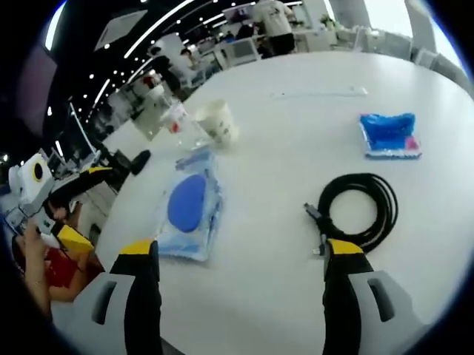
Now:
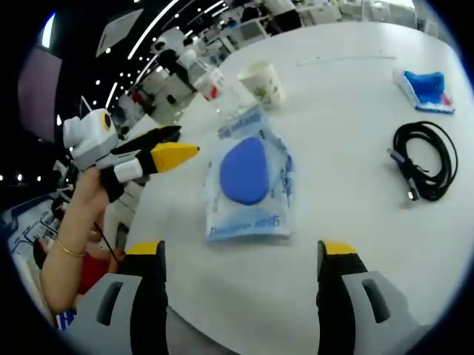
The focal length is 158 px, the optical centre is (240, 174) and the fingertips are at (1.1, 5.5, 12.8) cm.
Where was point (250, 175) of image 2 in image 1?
[189, 208]
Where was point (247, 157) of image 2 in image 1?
[191, 191]
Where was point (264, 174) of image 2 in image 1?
[199, 209]
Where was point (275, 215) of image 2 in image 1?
[197, 244]
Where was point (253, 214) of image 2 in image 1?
[185, 240]
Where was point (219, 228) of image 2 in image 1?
[161, 246]
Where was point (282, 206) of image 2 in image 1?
[203, 239]
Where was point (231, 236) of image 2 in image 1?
[167, 254]
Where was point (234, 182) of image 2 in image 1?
[177, 211]
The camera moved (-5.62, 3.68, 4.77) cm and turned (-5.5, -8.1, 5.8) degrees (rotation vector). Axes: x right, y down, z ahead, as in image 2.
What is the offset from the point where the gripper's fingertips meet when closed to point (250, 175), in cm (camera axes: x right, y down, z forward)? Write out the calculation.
Match in image 1: (189, 208)
Lens distortion: too large to triangulate
Depth ≈ 20.6 cm
Right of the camera = (x - centre x) × depth / focal length = (250 - 240) × 20.6 / 158 = 1.3 cm
Down from the camera = (y - centre y) × depth / focal length = (175 - 174) × 20.6 / 158 = 0.1 cm
From the fingertips = (right, down, depth) - fingertips = (1.3, 0.1, 20.6) - (1.1, 5.5, 12.8) = (0.2, -5.4, 7.8) cm
Between the fingers? no
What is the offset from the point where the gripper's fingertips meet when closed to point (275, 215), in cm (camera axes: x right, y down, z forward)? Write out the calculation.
Match in image 1: (197, 244)
Lens distortion: too large to triangulate
Depth ≈ 15.8 cm
Right of the camera ≈ 3.6 cm
Down from the camera ≈ 4.3 cm
From the fingertips = (right, down, depth) - fingertips = (3.6, 4.3, 15.8) - (1.1, 5.5, 12.8) = (2.5, -1.2, 3.0) cm
Between the fingers? no
